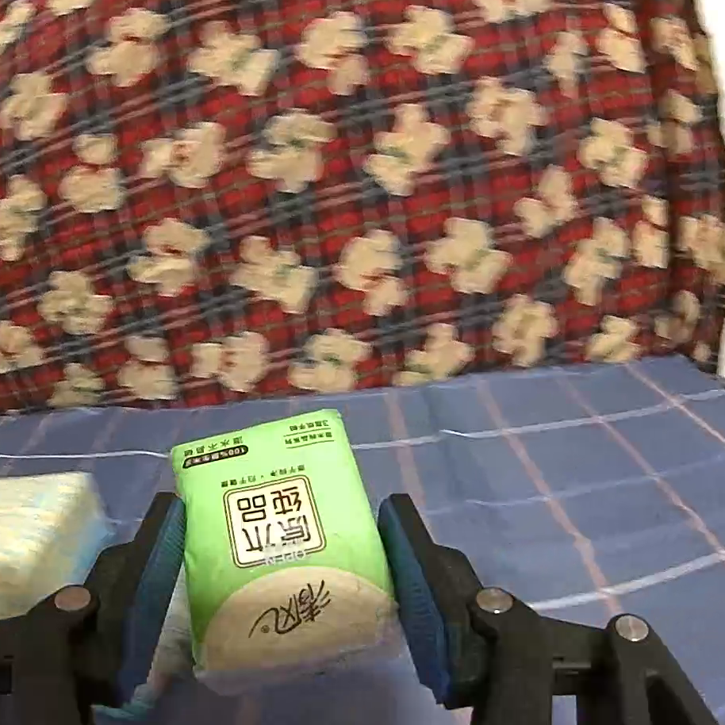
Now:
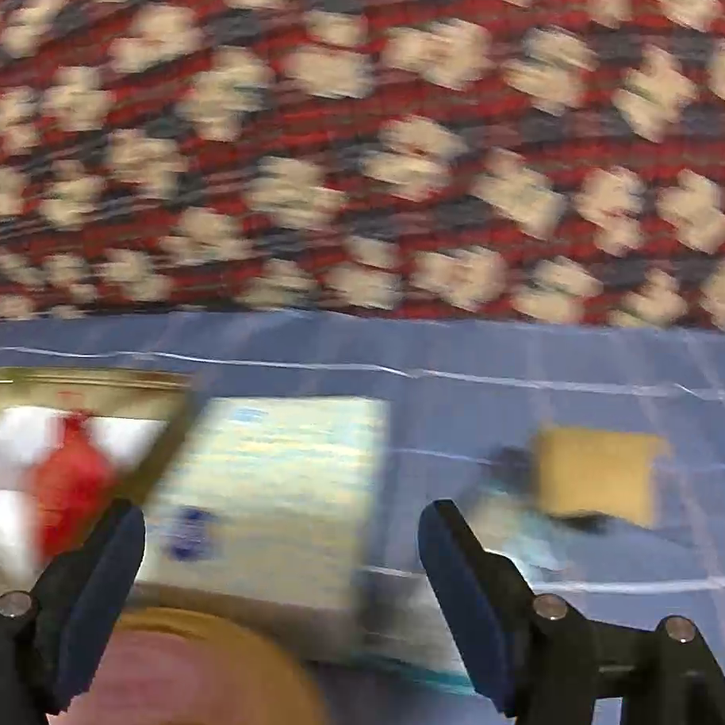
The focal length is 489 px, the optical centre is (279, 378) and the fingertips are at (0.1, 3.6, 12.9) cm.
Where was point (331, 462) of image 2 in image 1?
[25, 520]
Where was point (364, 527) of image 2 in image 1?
[34, 570]
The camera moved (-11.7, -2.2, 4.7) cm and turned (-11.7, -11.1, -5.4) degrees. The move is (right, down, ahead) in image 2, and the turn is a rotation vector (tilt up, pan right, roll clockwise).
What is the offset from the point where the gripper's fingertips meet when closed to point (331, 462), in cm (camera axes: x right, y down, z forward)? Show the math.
In image 1: (25, 520)
Lens distortion: too large to triangulate
Depth by eye ≈ 21.2 cm
Right of the camera = (x - centre x) × depth / focal length = (331 - 279) × 21.2 / 489 = 2.3 cm
Down from the camera = (y - centre y) × depth / focal length = (462 - 378) × 21.2 / 489 = 3.6 cm
From the fingertips = (right, down, depth) - fingertips = (2.3, 3.6, 21.2) - (0.1, 3.6, 12.9) = (2.2, 0.0, 8.3) cm
Would closing now pinch that exact spot? no
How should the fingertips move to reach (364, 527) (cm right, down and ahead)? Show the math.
In image 1: (34, 570)
Lens distortion: too large to triangulate
Depth by eye ≈ 18.7 cm
Right of the camera ≈ 3.4 cm
Down from the camera ≈ 6.0 cm
From the fingertips = (right, down, depth) - fingertips = (3.4, 6.0, 18.7) - (0.1, 3.6, 12.9) = (3.3, 2.4, 5.8) cm
Would closing now pinch that exact spot? no
